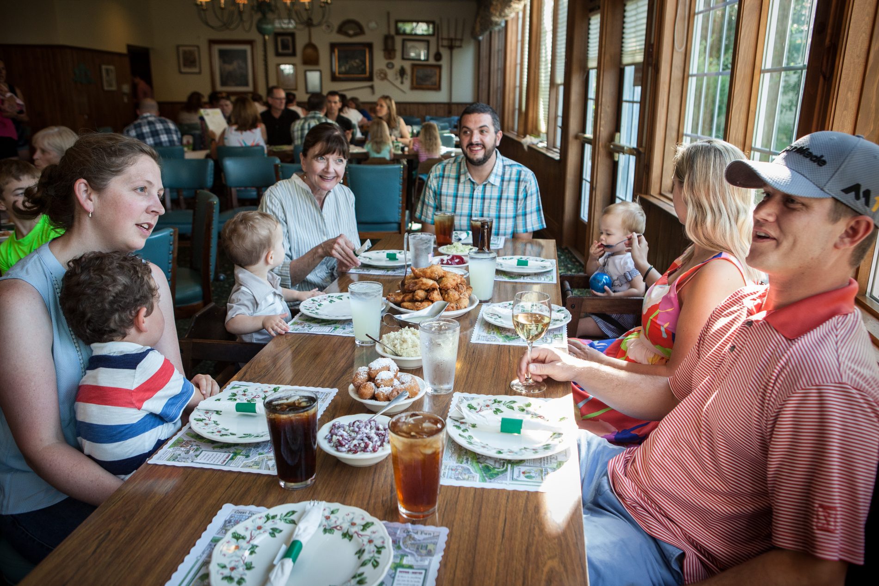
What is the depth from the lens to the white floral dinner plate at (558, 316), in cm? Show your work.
Edge pixels: (481, 314), (571, 315)
Actual span parallel to the image plane ≈ 26.6 cm
Span in pixels = sqrt((571 - 481)^2 + (315 - 314)^2) = 90 px
Focal length ≈ 620 px
Distance from the camera = focal length * actual span / span in pixels = 620 * 26.6 / 90 = 183.2 cm
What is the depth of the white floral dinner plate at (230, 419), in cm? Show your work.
Edge pixels: (189, 418), (266, 418)
Actual span parallel to the image plane ≈ 14.8 cm
Span in pixels = 266 - 189 = 77 px
Distance from the camera = focal length * actual span / span in pixels = 620 * 14.8 / 77 = 119.2 cm
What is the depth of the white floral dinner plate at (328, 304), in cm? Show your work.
Edge pixels: (299, 308), (350, 306)
Actual span parallel to the image plane ≈ 16.1 cm
Span in pixels = sqrt((350 - 299)^2 + (308 - 306)^2) = 51 px
Distance from the camera = focal length * actual span / span in pixels = 620 * 16.1 / 51 = 195.7 cm
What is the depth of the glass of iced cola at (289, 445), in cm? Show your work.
Edge pixels: (290, 390), (290, 488)
Actual span parallel to the image plane ≈ 15.9 cm
Span in pixels = 488 - 390 = 98 px
Distance from the camera = focal length * actual span / span in pixels = 620 * 15.9 / 98 = 100.6 cm
